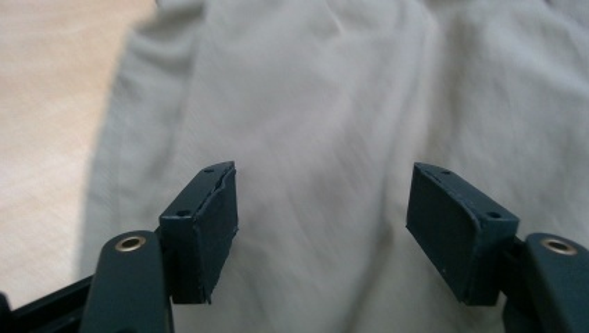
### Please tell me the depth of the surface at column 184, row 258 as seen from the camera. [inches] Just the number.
2.6

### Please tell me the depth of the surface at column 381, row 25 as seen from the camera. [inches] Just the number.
6.9

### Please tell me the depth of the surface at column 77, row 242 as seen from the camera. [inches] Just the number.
4.4

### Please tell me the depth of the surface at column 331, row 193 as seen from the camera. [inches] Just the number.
4.4

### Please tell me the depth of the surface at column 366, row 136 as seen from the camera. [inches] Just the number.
5.4

